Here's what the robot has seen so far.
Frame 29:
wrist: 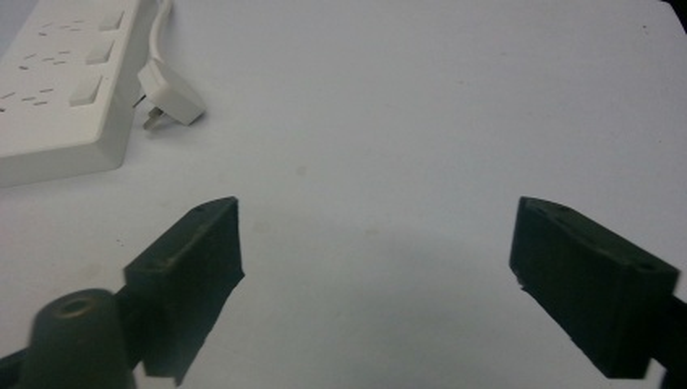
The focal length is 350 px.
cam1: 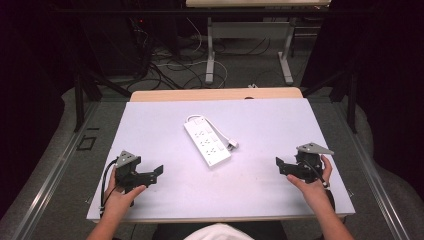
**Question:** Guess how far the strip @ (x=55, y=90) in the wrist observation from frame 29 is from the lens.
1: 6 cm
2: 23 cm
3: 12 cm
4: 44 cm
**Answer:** 2: 23 cm

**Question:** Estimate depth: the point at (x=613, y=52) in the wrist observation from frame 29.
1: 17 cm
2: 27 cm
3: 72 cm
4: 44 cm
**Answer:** 2: 27 cm

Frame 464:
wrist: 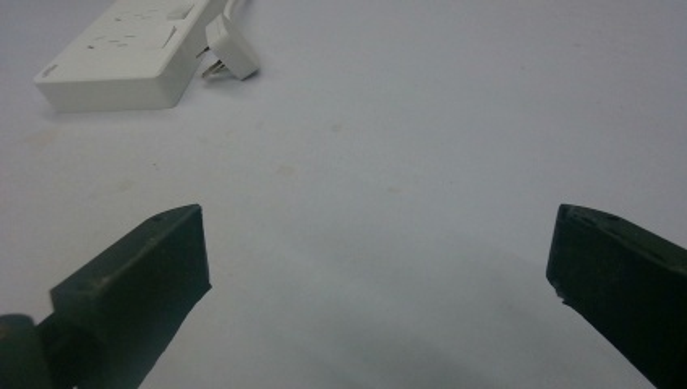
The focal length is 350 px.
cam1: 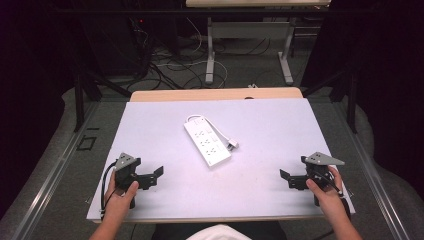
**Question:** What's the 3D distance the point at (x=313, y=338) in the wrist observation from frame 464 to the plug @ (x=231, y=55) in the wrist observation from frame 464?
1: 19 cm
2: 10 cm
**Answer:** 1: 19 cm

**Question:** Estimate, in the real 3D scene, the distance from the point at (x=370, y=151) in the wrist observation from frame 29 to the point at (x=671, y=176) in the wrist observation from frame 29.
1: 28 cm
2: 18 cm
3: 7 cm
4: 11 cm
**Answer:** 2: 18 cm

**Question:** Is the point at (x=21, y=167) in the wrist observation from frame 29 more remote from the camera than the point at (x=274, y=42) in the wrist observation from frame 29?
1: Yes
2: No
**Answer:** 2: No

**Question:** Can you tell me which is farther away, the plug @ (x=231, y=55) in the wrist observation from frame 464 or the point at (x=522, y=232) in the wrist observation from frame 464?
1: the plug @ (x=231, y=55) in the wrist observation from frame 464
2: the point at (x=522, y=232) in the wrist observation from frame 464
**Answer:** 1: the plug @ (x=231, y=55) in the wrist observation from frame 464

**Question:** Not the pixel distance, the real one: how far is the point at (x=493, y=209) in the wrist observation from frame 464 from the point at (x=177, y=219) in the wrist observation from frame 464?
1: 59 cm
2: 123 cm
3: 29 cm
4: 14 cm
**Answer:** 4: 14 cm

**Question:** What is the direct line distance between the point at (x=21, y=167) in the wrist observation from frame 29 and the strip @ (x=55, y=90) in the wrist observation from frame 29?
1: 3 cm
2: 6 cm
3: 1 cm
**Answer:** 2: 6 cm

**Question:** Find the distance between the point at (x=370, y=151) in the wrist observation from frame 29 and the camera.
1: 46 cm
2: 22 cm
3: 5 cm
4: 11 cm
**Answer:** 2: 22 cm

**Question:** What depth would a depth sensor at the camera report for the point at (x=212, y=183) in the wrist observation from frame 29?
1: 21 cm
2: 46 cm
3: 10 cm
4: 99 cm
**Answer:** 1: 21 cm

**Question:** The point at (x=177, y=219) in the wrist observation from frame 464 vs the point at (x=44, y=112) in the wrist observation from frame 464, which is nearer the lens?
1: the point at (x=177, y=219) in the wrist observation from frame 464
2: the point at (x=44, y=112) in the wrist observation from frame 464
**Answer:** 1: the point at (x=177, y=219) in the wrist observation from frame 464

